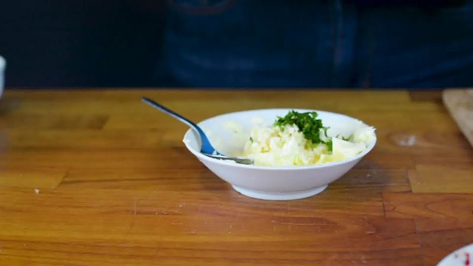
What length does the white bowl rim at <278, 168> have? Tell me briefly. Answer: Roughly 17.1 centimeters at its longest.
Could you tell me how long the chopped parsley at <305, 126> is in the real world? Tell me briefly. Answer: Best guess, 5.5 centimeters.
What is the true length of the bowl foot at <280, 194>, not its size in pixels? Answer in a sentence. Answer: I'd say 8.6 centimeters.
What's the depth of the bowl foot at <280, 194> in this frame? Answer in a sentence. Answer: It's 79.8 centimeters away.
